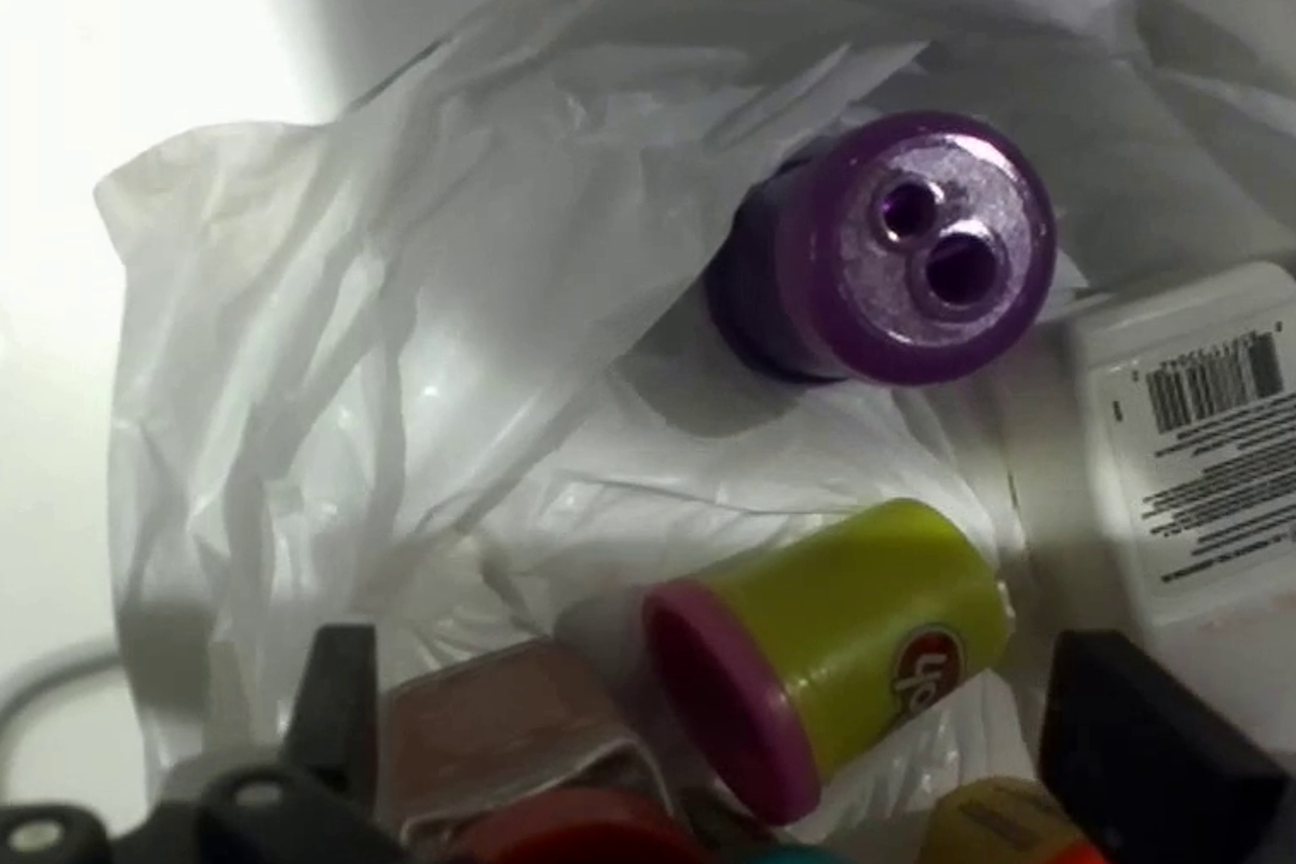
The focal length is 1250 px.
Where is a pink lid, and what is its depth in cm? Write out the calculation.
Location: (721, 682)
Endpoints: (655, 587), (807, 815)
Apparent size = √((807 − 655)² + (815 − 587)²) = 274 px
True size ≈ 4.9 cm
Depth = focal length × true size / apparent size = 1250 × 4.9 / 274 = 22.4 cm
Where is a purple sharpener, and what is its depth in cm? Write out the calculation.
Location: (880, 272)
Endpoints: (880, 120), (880, 381)
Apparent size = 381 − 120 = 261 px
True size ≈ 4.3 cm
Depth = focal length × true size / apparent size = 1250 × 4.3 / 261 = 20.6 cm
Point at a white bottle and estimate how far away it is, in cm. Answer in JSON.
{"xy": [1192, 494], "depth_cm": 23.6}
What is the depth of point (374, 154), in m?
0.20
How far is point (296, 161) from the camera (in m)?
0.18
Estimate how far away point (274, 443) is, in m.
0.19
